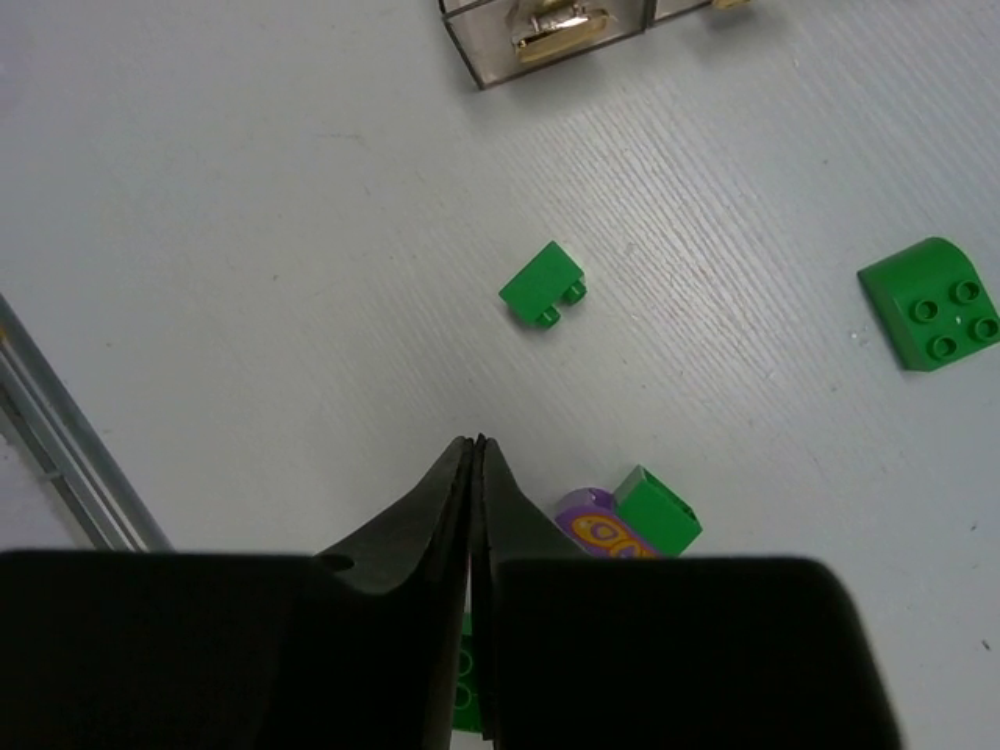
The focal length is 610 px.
Q1. Is a leftward move in the image the correct choice for getting from the small green lego at (542, 286) to the rounded green brick at (935, 302)?
A1. no

Q2. Imagine arms parked at each side of the frame. Which arm, left or right, would need to stretch less to reach the rounded green brick at (935, 302)?
A2. right

